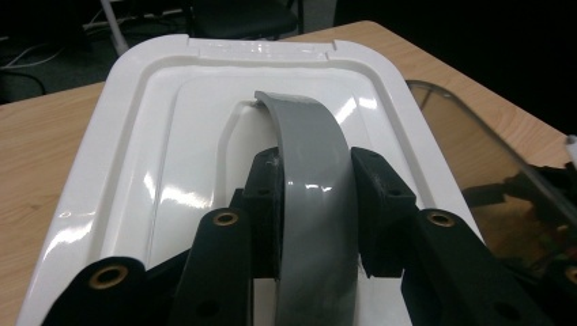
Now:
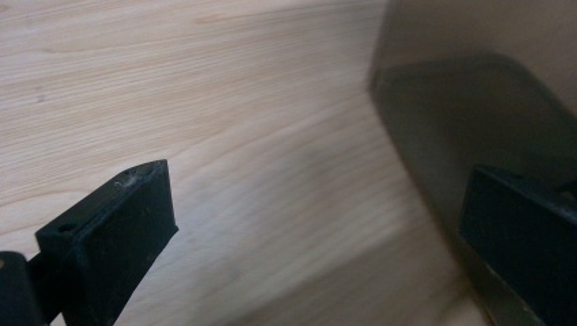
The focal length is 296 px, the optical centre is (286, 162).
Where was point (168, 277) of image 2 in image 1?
out of view
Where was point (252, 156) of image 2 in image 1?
hidden
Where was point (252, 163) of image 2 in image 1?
hidden
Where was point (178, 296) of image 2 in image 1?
out of view
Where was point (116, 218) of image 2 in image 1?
on the gripper
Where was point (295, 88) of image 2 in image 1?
hidden
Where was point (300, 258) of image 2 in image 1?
out of view
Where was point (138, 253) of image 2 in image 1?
on the gripper
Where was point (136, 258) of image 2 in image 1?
on the gripper
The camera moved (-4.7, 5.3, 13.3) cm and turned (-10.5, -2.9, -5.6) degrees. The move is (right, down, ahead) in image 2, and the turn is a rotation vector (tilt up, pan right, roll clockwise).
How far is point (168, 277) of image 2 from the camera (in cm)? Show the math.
Same point in image 1: out of view, so can't triangulate
Depth: about 11.9 cm
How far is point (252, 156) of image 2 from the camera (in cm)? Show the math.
Same point in image 1: hidden, so can't triangulate
Depth: about 15.0 cm
